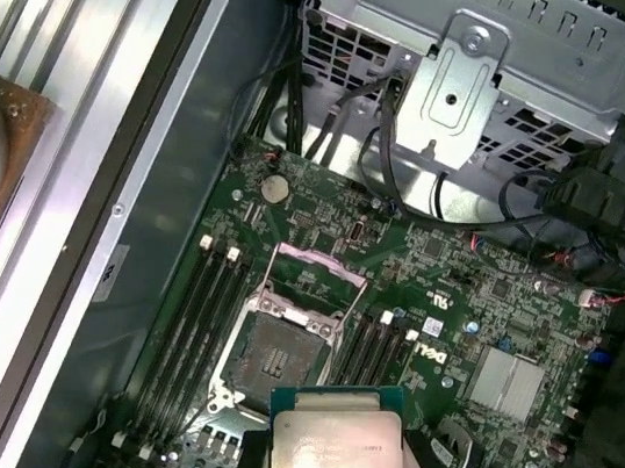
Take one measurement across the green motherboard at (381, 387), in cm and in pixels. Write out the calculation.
True size ≈ 30.8 cm
Edges: (166, 299), (558, 461)
Apparent size = √((558 − 166)² + (461 − 299)²) = 424 px
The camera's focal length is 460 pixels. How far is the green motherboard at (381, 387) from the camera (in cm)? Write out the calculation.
Depth = focal length × true size ÷ apparent size = 460 × 30.8 ÷ 424 = 33.4 cm
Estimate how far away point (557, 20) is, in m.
0.260
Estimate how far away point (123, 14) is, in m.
0.355
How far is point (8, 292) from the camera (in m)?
0.347
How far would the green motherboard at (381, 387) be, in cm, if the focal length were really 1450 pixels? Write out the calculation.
Depth = focal length × true size ÷ apparent size = 1450 × 30.8 ÷ 424 = 105.3 cm
